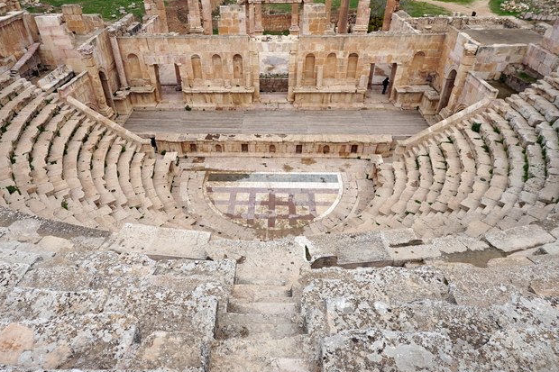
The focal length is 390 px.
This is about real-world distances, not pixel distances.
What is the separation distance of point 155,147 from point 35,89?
182 inches

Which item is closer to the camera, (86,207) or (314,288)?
(314,288)

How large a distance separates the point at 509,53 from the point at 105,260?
1737 centimetres

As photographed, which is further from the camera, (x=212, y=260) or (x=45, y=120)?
(x=45, y=120)

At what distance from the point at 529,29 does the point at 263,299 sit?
20.7 m

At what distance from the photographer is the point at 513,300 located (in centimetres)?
398

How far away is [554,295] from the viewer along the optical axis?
4.43 meters

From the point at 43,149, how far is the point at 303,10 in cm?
1217

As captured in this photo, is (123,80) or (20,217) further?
(123,80)

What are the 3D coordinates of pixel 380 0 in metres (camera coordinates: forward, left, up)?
(33.67, -8.40, 15.65)

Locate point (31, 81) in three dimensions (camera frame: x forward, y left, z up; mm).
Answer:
(15133, 9989, 4196)

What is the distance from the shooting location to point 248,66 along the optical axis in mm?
17261

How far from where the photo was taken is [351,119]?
57.3ft

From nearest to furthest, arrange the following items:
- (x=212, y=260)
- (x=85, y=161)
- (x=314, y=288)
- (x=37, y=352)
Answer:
(x=37, y=352) < (x=314, y=288) < (x=212, y=260) < (x=85, y=161)

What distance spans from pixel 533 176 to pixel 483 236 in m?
4.32

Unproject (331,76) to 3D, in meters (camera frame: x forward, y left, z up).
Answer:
(17.98, -2.28, 4.99)

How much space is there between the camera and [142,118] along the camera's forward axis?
56.6 feet

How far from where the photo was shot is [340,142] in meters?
15.5

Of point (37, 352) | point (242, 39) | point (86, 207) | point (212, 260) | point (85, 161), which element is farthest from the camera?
point (242, 39)

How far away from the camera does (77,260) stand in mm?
5399

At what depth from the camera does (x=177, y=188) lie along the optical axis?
556 inches

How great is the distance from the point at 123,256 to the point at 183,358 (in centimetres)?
300

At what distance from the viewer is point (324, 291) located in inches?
182
